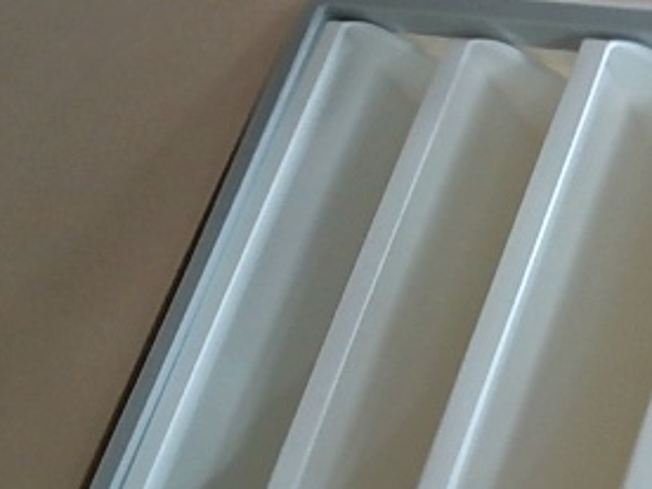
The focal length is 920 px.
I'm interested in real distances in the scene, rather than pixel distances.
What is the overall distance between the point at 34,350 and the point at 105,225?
5.3cm

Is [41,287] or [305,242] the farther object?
[305,242]

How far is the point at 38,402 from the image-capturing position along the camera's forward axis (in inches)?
14.68

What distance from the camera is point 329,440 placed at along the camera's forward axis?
14.17 inches

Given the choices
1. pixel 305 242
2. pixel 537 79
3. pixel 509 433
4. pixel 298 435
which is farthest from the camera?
pixel 305 242

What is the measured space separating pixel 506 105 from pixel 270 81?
0.107 meters

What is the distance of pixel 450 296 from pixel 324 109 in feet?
0.339

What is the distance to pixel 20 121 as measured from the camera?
1.116 ft

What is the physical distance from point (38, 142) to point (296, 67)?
119 millimetres

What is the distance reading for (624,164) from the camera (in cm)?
34.6

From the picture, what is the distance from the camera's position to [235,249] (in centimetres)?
40.3

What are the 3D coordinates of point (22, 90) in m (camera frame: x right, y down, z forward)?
(-0.103, -0.053, 0.338)

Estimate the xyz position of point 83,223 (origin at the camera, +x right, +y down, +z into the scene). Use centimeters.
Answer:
(-9.0, -0.8, 37.0)

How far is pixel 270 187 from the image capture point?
1.330 feet

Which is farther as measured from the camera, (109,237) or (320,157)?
(320,157)

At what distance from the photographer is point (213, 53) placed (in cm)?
39.7

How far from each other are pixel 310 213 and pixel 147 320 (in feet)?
0.267

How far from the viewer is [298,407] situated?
398mm

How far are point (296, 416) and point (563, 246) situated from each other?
121 millimetres

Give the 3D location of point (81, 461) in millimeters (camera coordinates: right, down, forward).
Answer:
(-97, 88, 394)

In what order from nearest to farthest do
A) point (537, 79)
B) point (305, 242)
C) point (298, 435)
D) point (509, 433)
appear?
1. point (509, 433)
2. point (298, 435)
3. point (537, 79)
4. point (305, 242)

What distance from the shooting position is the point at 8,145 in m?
0.339
